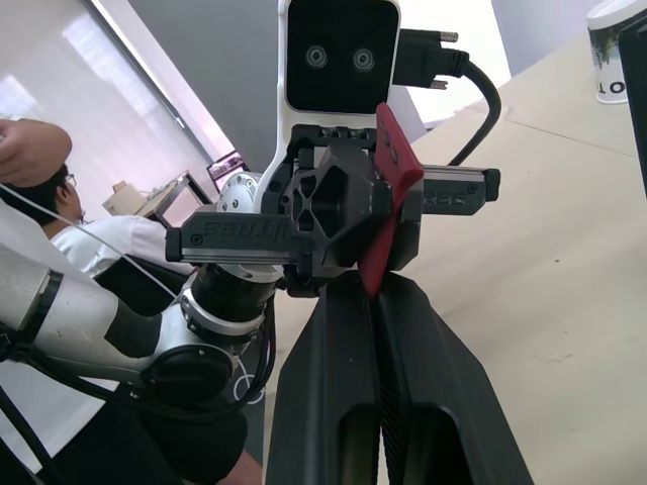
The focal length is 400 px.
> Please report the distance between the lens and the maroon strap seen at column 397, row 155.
Around 3 inches.
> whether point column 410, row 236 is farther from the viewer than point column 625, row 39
No.
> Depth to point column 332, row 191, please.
Depth: 4 inches.
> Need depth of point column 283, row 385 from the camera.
It's roughly 3 inches from the lens.
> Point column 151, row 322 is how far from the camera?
Its depth is about 12 inches.
